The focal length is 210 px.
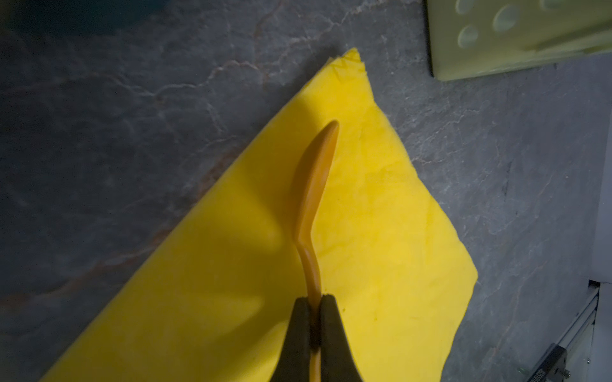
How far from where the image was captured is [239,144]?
85 mm

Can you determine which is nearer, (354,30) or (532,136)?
(354,30)

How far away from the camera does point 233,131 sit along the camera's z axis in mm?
84

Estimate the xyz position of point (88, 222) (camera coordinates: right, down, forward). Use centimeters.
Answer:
(-6.9, 1.0, 6.7)

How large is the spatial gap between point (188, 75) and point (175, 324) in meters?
0.083

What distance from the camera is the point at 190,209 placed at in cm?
7.9

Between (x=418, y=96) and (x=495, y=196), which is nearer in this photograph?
(x=418, y=96)

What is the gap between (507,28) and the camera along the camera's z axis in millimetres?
95

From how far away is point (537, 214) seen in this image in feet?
0.778

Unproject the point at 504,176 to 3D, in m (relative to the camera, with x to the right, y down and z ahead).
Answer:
(0.174, -0.010, 0.192)

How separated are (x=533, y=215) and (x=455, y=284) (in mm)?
154

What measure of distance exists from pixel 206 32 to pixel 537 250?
362 mm

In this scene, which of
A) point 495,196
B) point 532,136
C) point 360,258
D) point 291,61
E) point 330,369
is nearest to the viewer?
point 330,369

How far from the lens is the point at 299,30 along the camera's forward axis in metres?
0.092

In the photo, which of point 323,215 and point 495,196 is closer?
point 323,215

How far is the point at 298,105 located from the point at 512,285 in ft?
0.925

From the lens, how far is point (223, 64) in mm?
80

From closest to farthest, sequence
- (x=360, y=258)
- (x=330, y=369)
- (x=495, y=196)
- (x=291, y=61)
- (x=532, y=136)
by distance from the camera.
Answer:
1. (x=330, y=369)
2. (x=291, y=61)
3. (x=360, y=258)
4. (x=495, y=196)
5. (x=532, y=136)

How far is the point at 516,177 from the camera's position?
0.665 ft

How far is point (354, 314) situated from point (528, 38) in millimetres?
142

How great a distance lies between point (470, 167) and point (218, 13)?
183mm

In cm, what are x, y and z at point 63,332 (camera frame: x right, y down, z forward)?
(-7.6, 4.2, 6.7)

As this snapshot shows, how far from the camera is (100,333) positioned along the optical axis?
0.226ft
